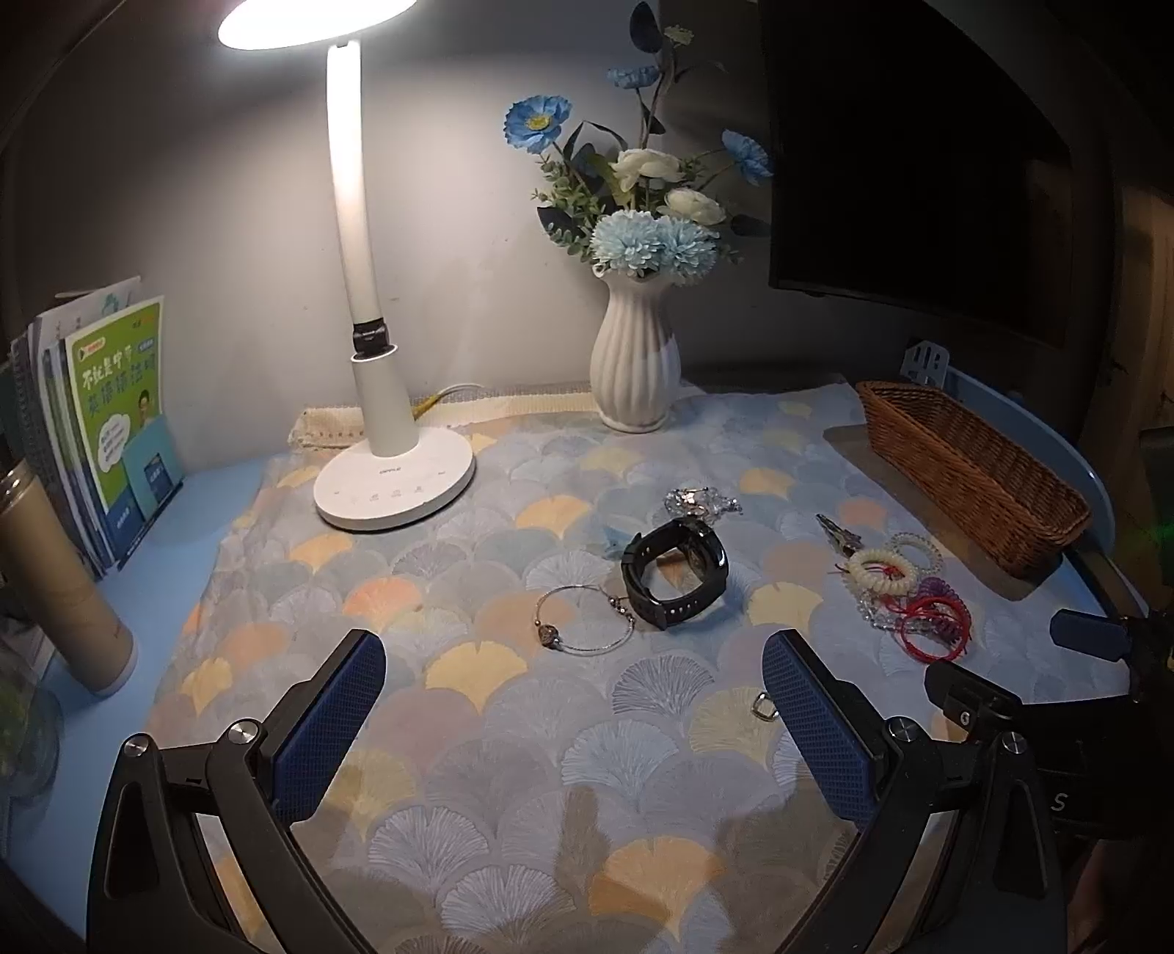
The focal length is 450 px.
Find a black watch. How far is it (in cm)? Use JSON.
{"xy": [687, 534], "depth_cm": 28.5}
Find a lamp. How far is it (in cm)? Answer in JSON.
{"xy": [405, 472], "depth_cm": 39.1}
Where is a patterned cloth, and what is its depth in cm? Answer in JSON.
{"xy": [519, 796], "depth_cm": 17.8}
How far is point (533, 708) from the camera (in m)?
0.220
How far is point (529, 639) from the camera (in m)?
0.259
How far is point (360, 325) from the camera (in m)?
0.349
